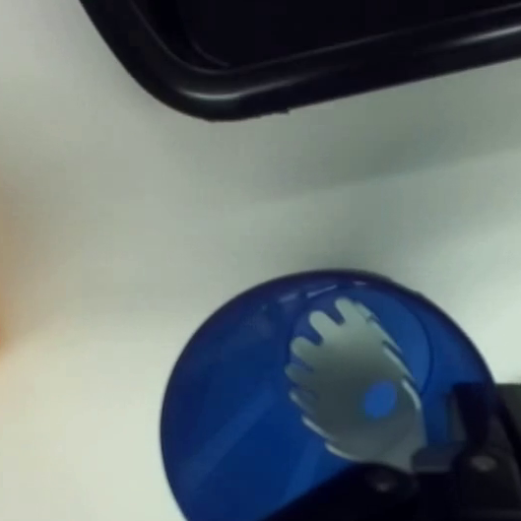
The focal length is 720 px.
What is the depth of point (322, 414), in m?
0.192
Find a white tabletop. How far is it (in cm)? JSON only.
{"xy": [74, 408], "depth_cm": 27.3}
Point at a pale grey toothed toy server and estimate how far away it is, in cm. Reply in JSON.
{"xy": [345, 397], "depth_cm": 19.0}
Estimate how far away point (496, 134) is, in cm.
23.7
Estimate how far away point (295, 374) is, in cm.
19.0
